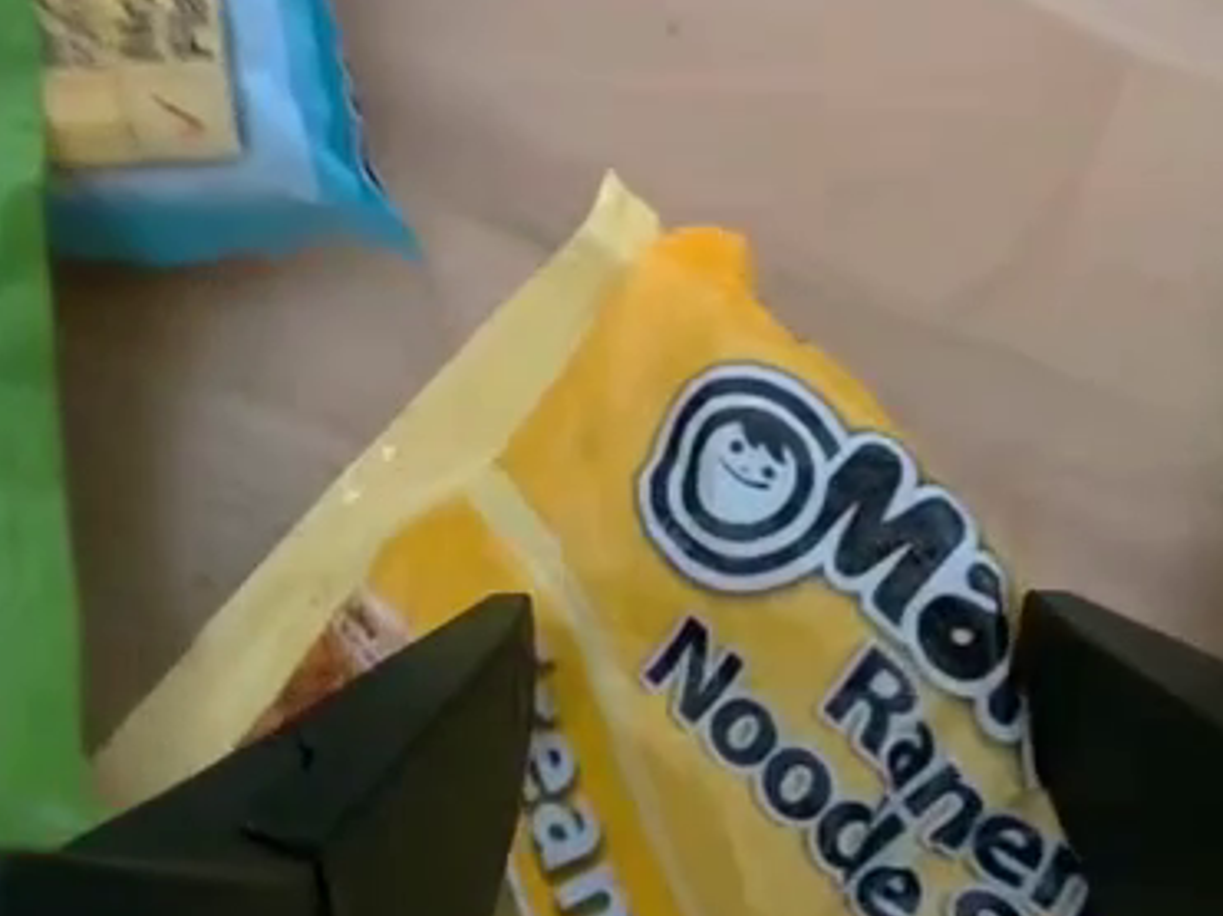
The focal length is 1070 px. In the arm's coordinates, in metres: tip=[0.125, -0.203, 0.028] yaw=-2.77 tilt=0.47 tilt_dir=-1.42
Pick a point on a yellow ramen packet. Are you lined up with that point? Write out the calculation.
Yellow ramen packet: at (733, 680)
Where the gripper would land: (774, 628)
Gap right in the image ≈ -0.005 m
Gap up in the image ≈ -0.005 m
Image right, in the arm's axes = (cos(yaw), sin(yaw)) = (cos(-2.77), sin(-2.77)) = (-0.932, -0.363)
Image up, in the arm's axes = (-sin(yaw), cos(yaw)) = (0.363, -0.932)
Move = gap right × image right + gap up × image up = -0.005 × (-0.932, -0.363) + (-0.005) × (0.363, -0.932) = (0.003, 0.006) m
Target = tip + move = (0.125, -0.203) + (0.003, 0.006) = (0.128, -0.197) m
Distance to move = √(0.003² + 0.006²) = 0.007 m
Lined up (within 0.02 m)? 0.007 < 0.02, so yes
